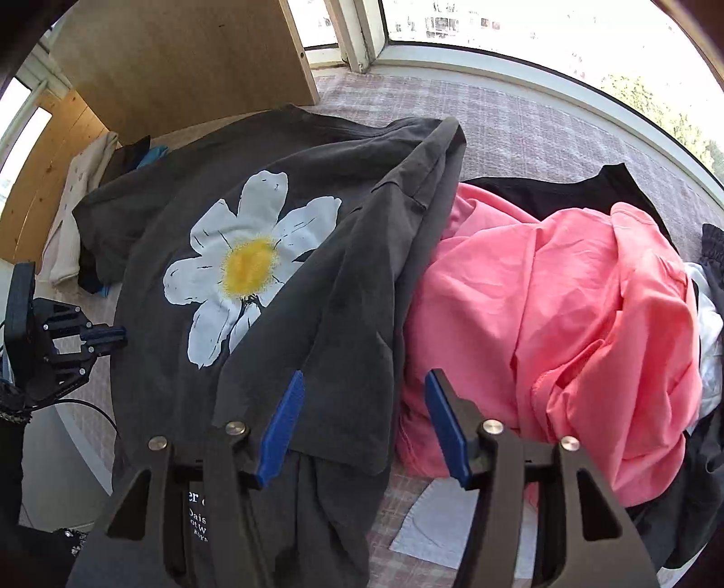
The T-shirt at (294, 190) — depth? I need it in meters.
Roughly 0.239 m
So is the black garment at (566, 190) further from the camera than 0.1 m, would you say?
Yes
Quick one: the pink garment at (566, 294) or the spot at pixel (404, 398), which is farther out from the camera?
The spot at pixel (404, 398)
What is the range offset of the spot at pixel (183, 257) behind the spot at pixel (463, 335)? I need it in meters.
Roughly 0.092 m
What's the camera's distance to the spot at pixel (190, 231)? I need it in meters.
Roughly 0.253 m
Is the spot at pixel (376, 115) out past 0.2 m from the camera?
Yes
